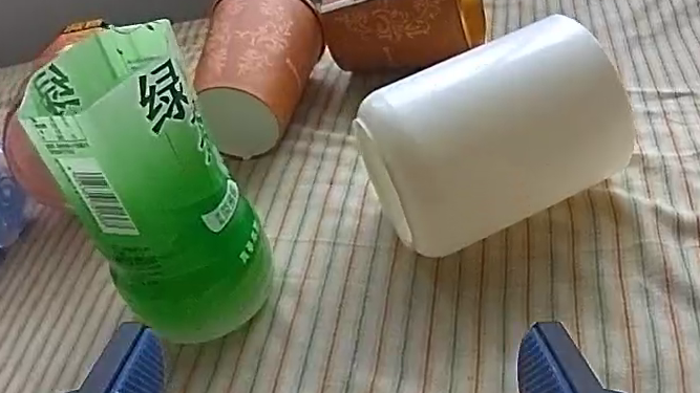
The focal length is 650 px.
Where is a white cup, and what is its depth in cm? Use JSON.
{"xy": [496, 133], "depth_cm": 22.6}
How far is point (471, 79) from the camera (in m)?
0.235
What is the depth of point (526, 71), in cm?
23.2
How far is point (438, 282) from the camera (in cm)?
25.4
